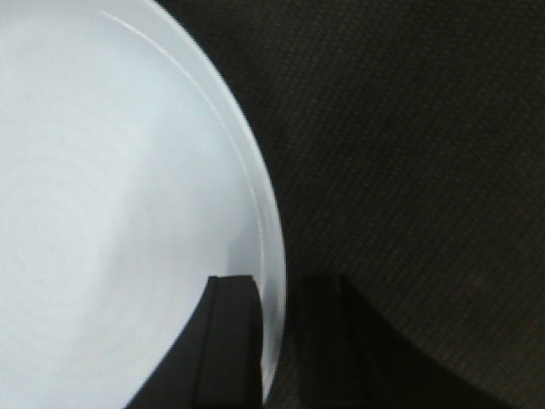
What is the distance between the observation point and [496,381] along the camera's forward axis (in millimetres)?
119

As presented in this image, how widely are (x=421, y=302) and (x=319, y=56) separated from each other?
78 mm

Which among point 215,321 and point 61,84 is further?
point 61,84

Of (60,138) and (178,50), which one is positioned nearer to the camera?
(178,50)

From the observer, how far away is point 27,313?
15.2 centimetres

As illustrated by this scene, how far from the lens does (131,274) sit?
140 millimetres

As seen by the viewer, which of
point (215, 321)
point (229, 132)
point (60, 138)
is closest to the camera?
point (215, 321)

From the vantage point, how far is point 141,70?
0.407ft

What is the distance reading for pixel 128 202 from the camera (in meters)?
0.14

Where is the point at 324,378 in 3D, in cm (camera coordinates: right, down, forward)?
(0.9, 3.1, 7.1)

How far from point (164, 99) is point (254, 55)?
30mm

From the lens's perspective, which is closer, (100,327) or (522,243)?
(522,243)

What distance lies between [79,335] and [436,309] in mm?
118

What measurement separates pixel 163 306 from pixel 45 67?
0.09 metres

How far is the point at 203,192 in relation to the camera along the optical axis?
123 millimetres

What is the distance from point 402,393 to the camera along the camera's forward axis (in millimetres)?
62

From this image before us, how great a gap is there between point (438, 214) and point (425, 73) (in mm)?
39

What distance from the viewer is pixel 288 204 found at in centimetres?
12.9

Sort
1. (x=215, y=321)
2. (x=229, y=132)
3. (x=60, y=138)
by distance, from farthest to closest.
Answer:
(x=60, y=138) > (x=229, y=132) > (x=215, y=321)

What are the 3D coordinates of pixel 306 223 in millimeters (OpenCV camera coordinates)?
(10, 10, 129)

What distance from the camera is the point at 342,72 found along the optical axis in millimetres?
123

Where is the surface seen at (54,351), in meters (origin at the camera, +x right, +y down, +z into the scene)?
(-0.078, 0.057, 0.152)

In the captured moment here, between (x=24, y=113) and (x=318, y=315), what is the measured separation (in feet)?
0.39
